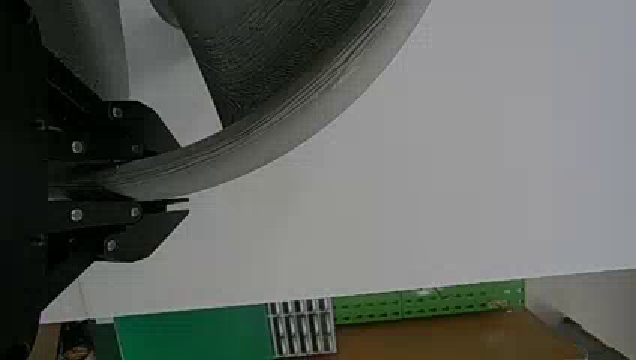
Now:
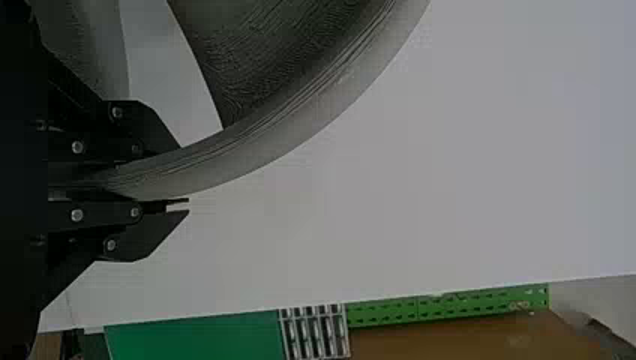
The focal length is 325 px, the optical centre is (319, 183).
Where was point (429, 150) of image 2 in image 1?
[401, 168]
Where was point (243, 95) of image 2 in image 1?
moved
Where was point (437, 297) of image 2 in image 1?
[420, 296]
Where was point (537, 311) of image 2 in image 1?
[514, 309]
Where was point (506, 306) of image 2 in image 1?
[485, 305]
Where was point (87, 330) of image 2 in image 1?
[99, 320]
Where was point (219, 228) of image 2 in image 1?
[219, 232]
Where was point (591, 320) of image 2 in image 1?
[565, 318]
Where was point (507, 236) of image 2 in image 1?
[466, 242]
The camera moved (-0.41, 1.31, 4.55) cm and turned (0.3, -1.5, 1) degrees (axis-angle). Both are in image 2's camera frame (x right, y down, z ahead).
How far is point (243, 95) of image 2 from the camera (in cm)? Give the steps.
Same point in image 1: it moved, so can't triangulate
Depth ≈ 12.3 cm
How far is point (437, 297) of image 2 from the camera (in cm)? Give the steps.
Same point in image 1: (420, 296)
Lens distortion: small
Without the rotation = (420, 296) rotated by (-0.3, 1.5, -1) degrees = (432, 297)
Parallax in x = 432 − 437 = -5 px, too small to triangulate
Depth ≈ 124.0 cm
